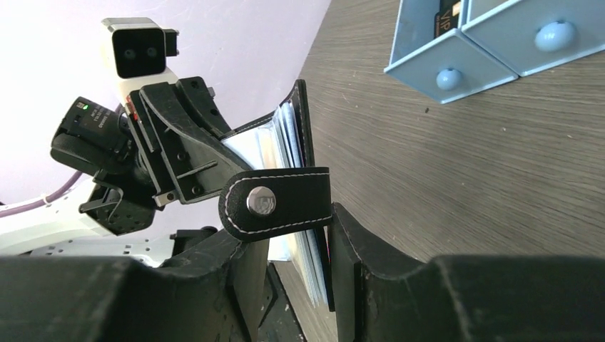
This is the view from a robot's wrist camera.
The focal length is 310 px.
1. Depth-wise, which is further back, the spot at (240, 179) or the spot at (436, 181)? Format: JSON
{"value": "spot at (436, 181)"}
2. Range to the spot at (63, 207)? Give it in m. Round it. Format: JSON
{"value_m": 0.36}
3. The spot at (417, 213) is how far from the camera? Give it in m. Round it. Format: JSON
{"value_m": 0.29}
